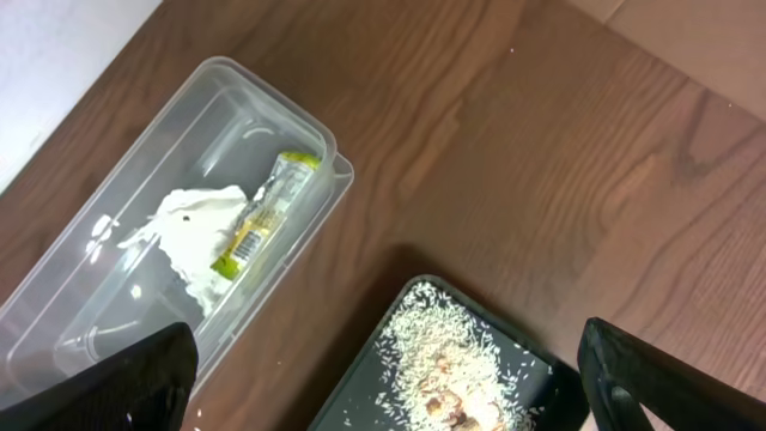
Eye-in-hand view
<question>How much left-right adjustment before the fingers are lined up with the black tray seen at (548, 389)?</question>
<answer>157 mm right to line up with the black tray.</answer>
<question>fingertips to the black tray, forward component along the gripper's axis only?</question>
<answer>190 mm from the fingertips.</answer>
